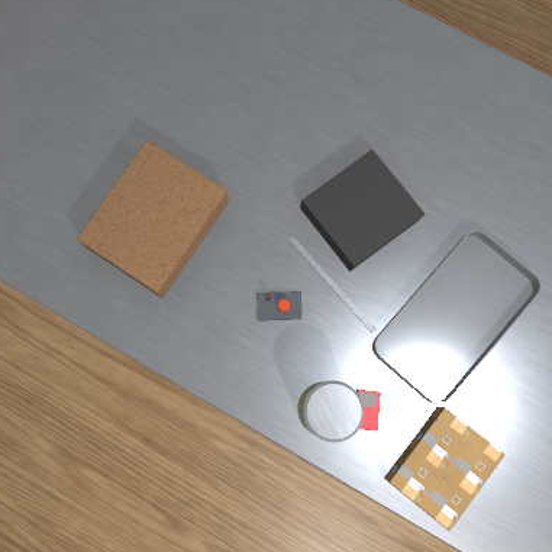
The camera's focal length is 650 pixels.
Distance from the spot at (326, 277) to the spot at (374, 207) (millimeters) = 117 millimetres
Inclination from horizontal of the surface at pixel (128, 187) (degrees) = 0°
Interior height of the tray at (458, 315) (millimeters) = 23 millimetres
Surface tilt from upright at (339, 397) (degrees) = 90°
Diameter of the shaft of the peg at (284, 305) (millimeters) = 16 millimetres
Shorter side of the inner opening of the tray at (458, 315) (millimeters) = 122 millimetres
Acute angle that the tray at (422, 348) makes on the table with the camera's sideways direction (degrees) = 49°
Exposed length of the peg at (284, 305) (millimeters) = 18 millimetres
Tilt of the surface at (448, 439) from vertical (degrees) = 90°
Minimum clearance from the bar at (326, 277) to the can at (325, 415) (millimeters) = 88 millimetres
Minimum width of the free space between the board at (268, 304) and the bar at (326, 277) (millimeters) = 36 millimetres
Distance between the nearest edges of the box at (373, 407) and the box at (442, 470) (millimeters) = 46 millimetres
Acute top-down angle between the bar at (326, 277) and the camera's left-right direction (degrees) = 49°
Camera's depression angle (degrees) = 80°
